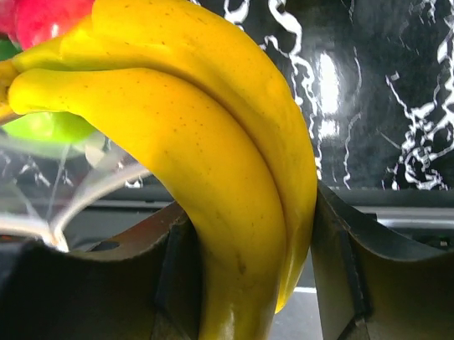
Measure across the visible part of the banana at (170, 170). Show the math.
Real span: about 8.6 cm
Opposite edges: (89, 71), (276, 300)
Span in pixels = sqrt((276 - 89)^2 + (300 - 71)^2) = 296 px
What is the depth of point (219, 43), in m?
0.087
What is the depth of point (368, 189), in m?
0.340
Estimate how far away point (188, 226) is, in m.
0.088
